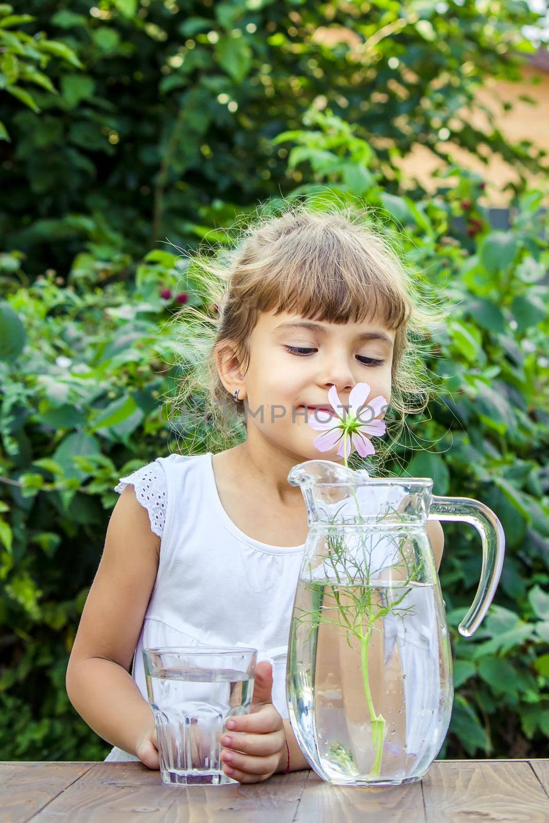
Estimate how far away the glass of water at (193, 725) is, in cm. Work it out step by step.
Edges: (201, 647), (201, 784)
True size ≈ 13.3 cm
Size in the image = 784 - 647 = 137 px
Focal length ≈ 930 px
Distance from the camera = focal length · true size / size in the image = 930 · 13.3 / 137 = 90.3 cm
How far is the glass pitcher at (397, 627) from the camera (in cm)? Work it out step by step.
Edges: (395, 477), (395, 785)
True size ≈ 27.9 cm
Size in the image = 785 - 477 = 308 px
Distance from the camera = focal length · true size / size in the image = 930 · 27.9 / 308 = 84.2 cm
